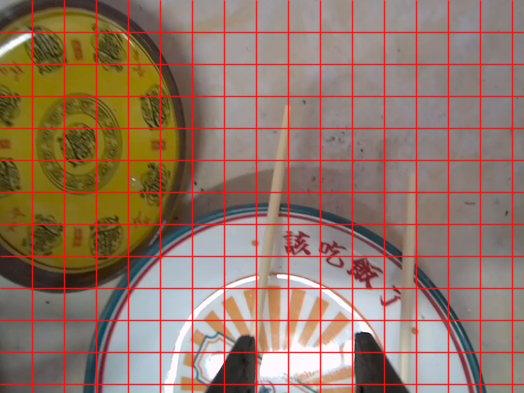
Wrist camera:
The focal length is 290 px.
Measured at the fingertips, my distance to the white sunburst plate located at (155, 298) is 4.2in.
